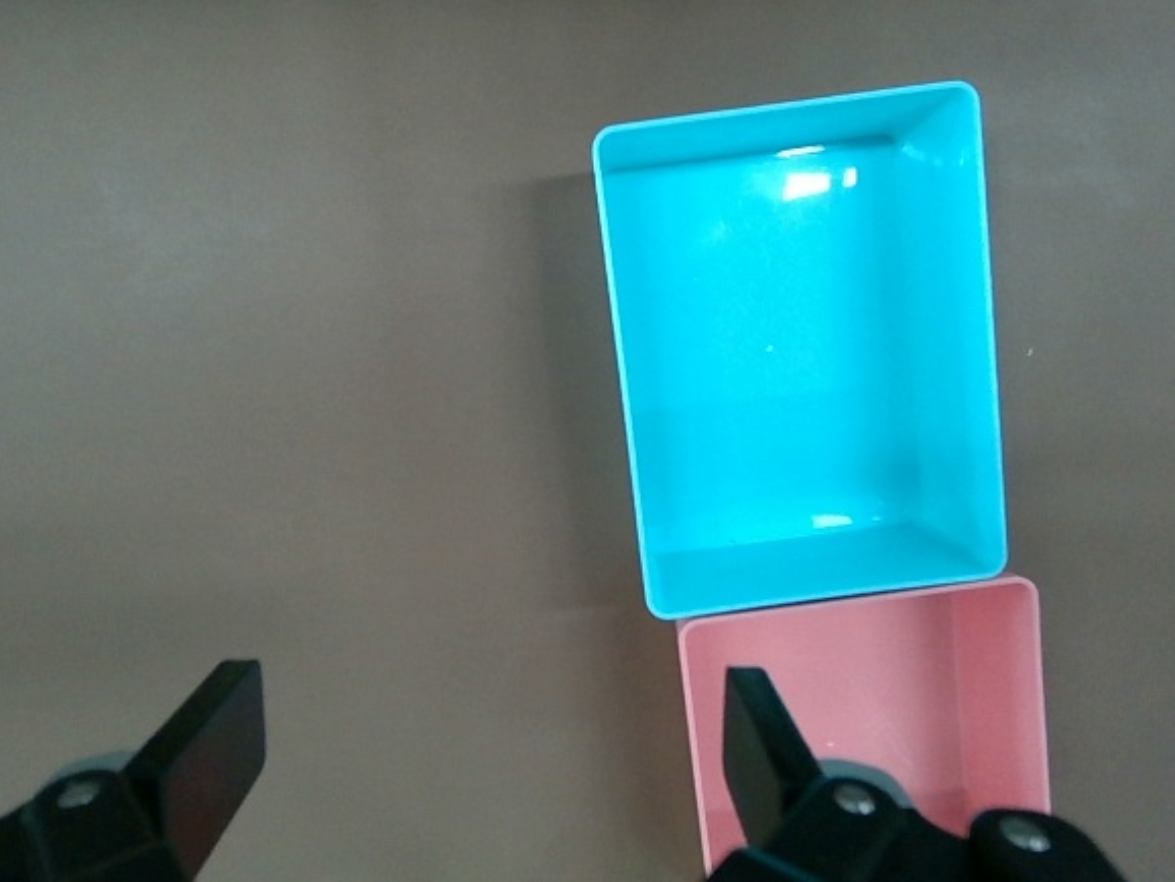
> What would you say the width of the blue bin at [797, 246] is in cm? Answer in JSON.
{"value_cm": 24.8}
> What's the camera's distance to the pink bin at [915, 683] in cm? Answer in JSON.
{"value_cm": 61.8}
> distance the blue bin at [797, 246] and the pink bin at [915, 683]
(in cm) Answer in JSON.
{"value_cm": 35.6}
> What's the range from the camera to the blue bin at [797, 246] in cm? Answer in JSON.
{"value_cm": 58.2}
